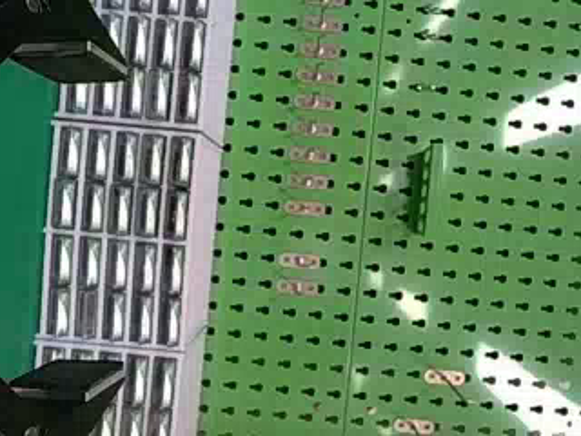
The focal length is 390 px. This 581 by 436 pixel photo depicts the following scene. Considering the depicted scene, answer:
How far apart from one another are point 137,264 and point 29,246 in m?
0.148

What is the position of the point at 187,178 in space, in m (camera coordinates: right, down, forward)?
(-0.150, -0.058, 0.590)

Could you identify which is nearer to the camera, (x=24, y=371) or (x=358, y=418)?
(x=24, y=371)

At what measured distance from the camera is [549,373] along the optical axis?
0.723 m

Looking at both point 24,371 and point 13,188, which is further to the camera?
point 24,371

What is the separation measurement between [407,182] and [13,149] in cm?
62.1

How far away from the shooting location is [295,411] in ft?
2.445

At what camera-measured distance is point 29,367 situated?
0.601 metres

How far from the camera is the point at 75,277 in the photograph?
1.972 ft

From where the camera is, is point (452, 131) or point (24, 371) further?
point (452, 131)

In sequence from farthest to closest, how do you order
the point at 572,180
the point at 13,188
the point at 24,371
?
1. the point at 572,180
2. the point at 24,371
3. the point at 13,188

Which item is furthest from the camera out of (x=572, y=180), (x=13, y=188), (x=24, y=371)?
(x=572, y=180)

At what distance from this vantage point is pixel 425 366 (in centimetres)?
73.5

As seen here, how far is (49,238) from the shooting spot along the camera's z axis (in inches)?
23.78

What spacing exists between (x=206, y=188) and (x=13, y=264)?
0.933 ft

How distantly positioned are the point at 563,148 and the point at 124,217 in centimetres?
79.5

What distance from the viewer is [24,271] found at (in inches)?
22.59

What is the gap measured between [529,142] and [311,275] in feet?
1.609

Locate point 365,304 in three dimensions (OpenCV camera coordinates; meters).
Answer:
(0.144, 0.164, 0.740)

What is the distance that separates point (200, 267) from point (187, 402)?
0.223 m

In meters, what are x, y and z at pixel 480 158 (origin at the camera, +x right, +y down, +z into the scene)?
(0.364, -0.113, 0.729)

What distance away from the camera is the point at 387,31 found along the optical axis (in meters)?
0.736

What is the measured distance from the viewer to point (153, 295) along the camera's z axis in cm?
59.7
